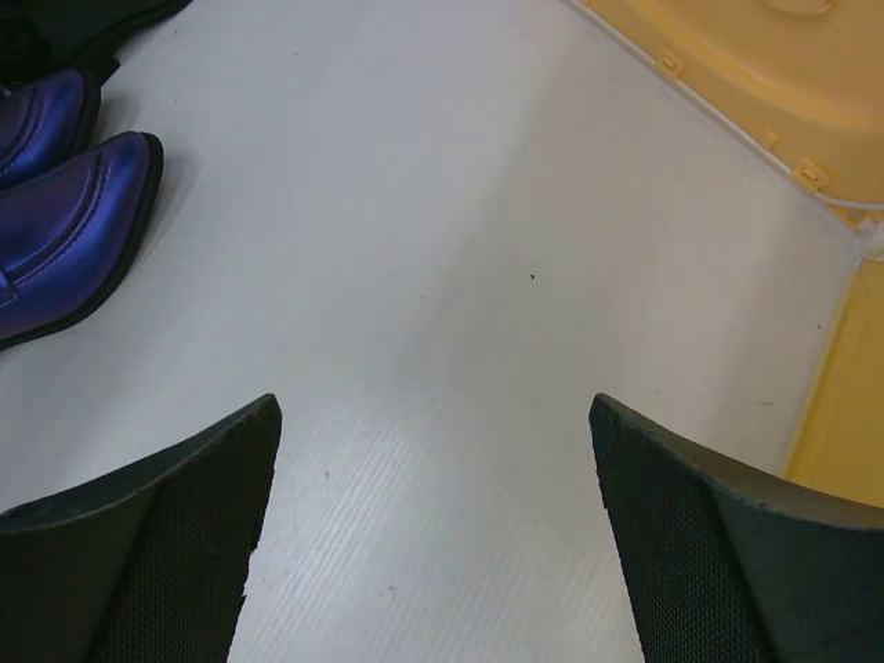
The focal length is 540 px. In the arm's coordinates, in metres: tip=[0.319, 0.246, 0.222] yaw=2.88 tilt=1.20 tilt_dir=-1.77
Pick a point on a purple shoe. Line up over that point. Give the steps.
Purple shoe: at (72, 224)
Where the gripper would land: (487, 468)
Gap right in the picture ≈ -0.293 m
Gap up in the picture ≈ 0.173 m
Picture right, in the arm's axes = (cos(yaw), sin(yaw)) = (cos(2.88), sin(2.88)) = (-0.966, 0.259)
Picture up, in the arm's axes = (-sin(yaw), cos(yaw)) = (-0.259, -0.966)
Move = gap right · picture right + gap up · picture up = -0.293 · (-0.966, 0.259) + 0.173 · (-0.259, -0.966) = (0.238, -0.243) m
Goal = tip + move = (0.319, 0.246) + (0.238, -0.243) = (0.557, 0.003) m
Distance to move = √(0.238² + (-0.243)²) = 0.340 m
Lined up to begin with (within 0.02 m)? 0.340 ≥ 0.02, so no
